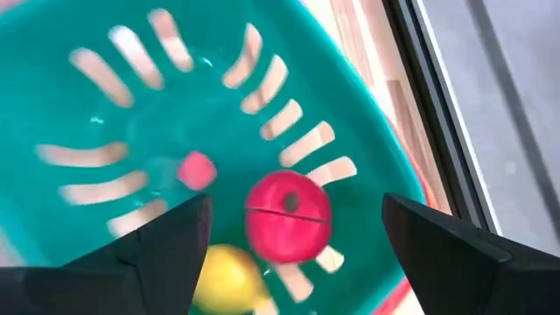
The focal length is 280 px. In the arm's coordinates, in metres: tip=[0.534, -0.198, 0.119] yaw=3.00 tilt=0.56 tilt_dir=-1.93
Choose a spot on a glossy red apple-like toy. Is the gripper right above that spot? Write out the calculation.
Glossy red apple-like toy: at (289, 205)
Where the gripper would land: (282, 205)
Gap right in the picture ≈ 0.005 m
Gap up in the picture ≈ 0.000 m
Picture right, in the arm's axes = (cos(yaw), sin(yaw)) = (cos(3.00), sin(3.00)) = (-0.990, 0.141)
Picture up, in the arm's axes = (-sin(yaw), cos(yaw)) = (-0.141, -0.990)
Move = gap right * picture right + gap up * picture up = 0.005 * (-0.990, 0.141) + 0.000 * (-0.141, -0.990) = (-0.005, 0.001) m
New position = tip + move = (0.534, -0.198) + (-0.005, 0.001) = (0.529, -0.197) m
Distance to move = sqrt((-0.005)^2 + 0.001^2) = 0.005 m
Lined up (within 0.02 m)? 0.005 < 0.02, so yes
